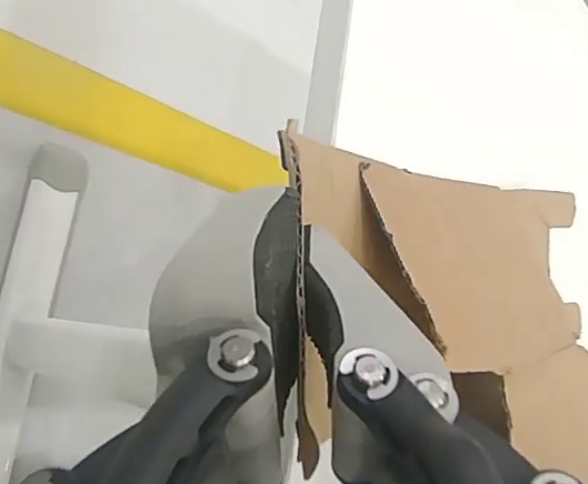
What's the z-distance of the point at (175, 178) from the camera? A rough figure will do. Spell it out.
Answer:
eighty-four centimetres
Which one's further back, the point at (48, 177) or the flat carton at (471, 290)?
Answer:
the point at (48, 177)
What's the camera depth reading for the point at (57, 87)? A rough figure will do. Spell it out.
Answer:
seventy-two centimetres
